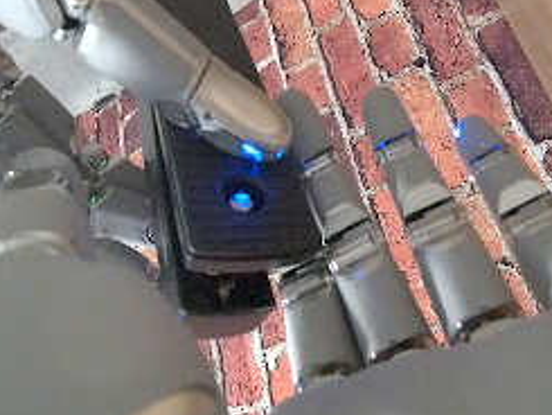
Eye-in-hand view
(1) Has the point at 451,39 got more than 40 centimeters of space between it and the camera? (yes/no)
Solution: yes
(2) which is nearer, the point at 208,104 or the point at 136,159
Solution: the point at 208,104
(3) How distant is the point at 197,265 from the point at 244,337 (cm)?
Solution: about 56.7 centimeters
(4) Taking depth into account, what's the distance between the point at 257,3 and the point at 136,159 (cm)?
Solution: about 33.7 centimeters
